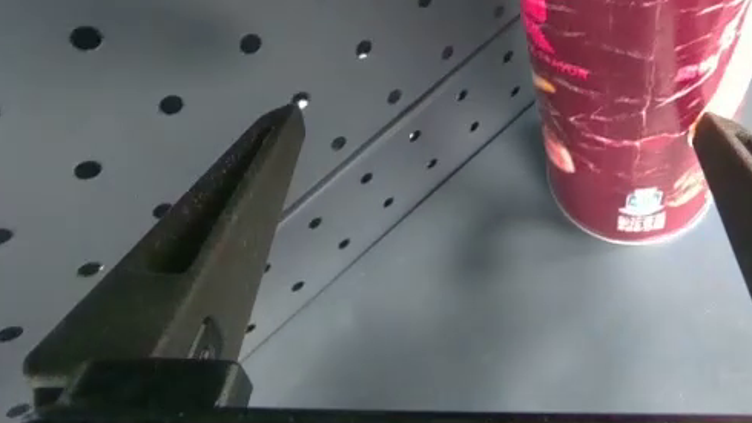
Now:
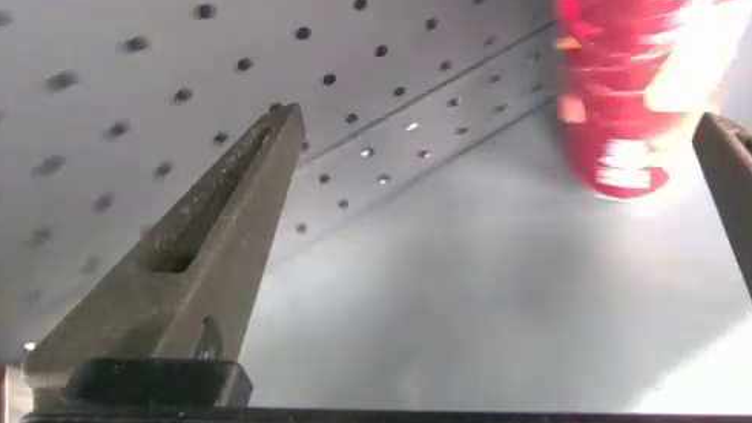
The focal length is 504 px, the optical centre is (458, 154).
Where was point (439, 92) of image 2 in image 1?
[392, 129]
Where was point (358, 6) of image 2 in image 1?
[252, 48]
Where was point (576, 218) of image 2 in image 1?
[587, 256]
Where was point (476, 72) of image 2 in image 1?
[436, 95]
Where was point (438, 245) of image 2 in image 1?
[422, 317]
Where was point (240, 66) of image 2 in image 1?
[88, 168]
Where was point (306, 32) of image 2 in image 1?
[180, 101]
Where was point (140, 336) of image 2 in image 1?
on the gripper
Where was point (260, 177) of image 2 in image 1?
on the gripper
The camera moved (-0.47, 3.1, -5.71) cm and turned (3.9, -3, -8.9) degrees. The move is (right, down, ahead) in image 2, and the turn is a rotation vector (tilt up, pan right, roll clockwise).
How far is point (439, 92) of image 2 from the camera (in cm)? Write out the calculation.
Same point in image 1: (392, 129)
Lens distortion: small
Corrected for the turn = (392, 129) rotated by (-3.9, 3, 8.9) degrees = (421, 155)
Parallax in y = 155 − 92 = 63 px
Pixels from centre = 155 − 154 = 1 px
Depth = (focal length × move down − pixels from centre × move ahead) ÷ parallax = (504 × 3.1 − 1 × (-5.71)) ÷ 63 = (1562.4 − (-5.71)) ÷ 63 = 1568.11 ÷ 63 = 24.9 cm
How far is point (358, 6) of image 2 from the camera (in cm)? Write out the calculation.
Same point in image 1: (252, 48)
Lens distortion: small
Corrected for the turn = (252, 48) rotated by (-3.9, 3, 8.9) degrees = (300, 57)
Parallax in x = 300 − 358 = -58 px
Pixels from centre = 300 − 458 = -158 px
Depth = (focal length × move right − pixels from centre × move ahead) ÷ parallax = (504 × (-0.47) − (-158) × (-5.71)) ÷ (-58) = (-236.88 − 902.18) ÷ (-58) = -1139.06 ÷ (-58) = 19.6 cm
